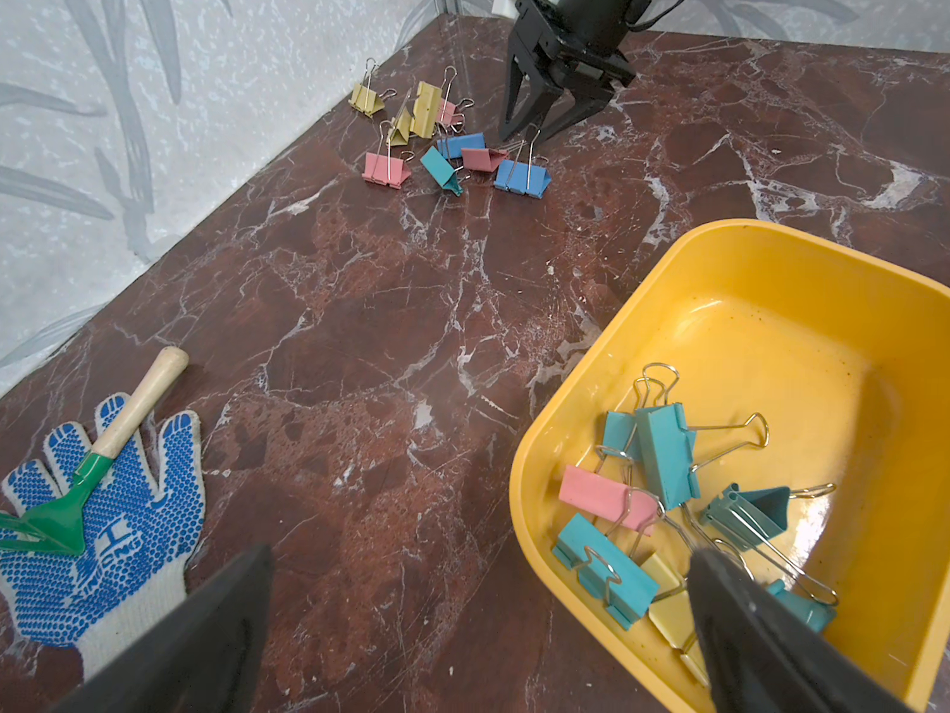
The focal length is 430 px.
Query: Splitting the image with a vertical line between the teal clip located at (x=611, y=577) and the glove, is the glove in the right or left part?
Result: Left
Query: Suppose the glove and the teal clip swapped positions. From the camera's view, which side of the teal clip would the glove sit on, left or right?
Result: Right
